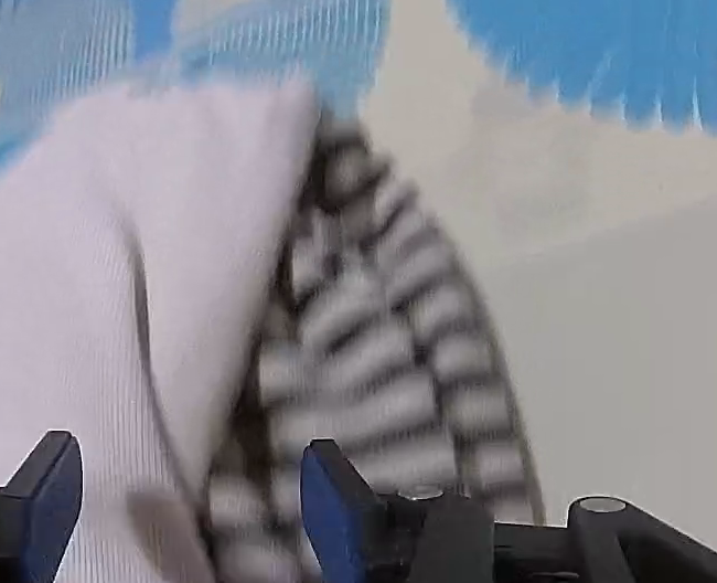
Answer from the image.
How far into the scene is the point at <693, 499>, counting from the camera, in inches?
8.5
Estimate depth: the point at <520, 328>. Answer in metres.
0.264
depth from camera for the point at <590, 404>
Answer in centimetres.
24.2
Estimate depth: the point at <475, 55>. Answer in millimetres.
332
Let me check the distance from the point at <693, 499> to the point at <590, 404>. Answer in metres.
0.044
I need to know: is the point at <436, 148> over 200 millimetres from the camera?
Yes.
